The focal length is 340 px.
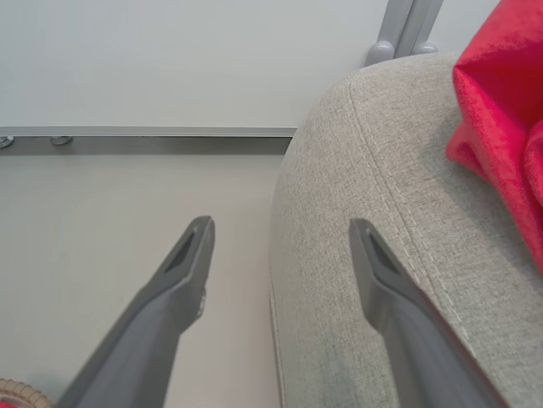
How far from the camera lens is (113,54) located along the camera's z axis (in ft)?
1.573

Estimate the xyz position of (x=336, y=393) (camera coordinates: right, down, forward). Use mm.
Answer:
(30, 88, 158)

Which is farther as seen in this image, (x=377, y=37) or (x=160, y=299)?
(x=377, y=37)

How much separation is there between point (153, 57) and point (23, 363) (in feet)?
1.429

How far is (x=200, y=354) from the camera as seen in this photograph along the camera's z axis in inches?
16.61

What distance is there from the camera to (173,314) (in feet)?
0.259

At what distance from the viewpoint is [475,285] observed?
13.0cm

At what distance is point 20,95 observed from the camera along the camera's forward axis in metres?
0.513

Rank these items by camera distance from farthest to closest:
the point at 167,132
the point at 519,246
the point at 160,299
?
1. the point at 167,132
2. the point at 519,246
3. the point at 160,299

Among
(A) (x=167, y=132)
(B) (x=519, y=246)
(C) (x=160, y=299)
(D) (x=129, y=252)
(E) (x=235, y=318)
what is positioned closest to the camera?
(C) (x=160, y=299)

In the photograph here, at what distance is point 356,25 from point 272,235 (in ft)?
1.140

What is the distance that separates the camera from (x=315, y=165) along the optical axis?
0.746ft

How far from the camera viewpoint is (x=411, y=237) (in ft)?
0.504

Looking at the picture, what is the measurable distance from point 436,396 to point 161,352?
0.177 ft

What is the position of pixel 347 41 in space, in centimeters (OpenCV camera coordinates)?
(11.2, -23.9, 49.5)

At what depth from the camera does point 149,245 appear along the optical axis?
1.695 ft

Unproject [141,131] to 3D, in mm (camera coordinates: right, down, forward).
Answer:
(-226, -125, 585)

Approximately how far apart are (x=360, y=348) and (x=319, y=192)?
0.095 metres

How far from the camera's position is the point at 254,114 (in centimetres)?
57.8

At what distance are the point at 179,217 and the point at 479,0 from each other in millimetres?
548

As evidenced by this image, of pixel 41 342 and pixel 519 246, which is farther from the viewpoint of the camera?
pixel 41 342

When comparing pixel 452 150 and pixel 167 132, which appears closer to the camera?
pixel 452 150

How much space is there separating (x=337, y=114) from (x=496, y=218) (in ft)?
0.406
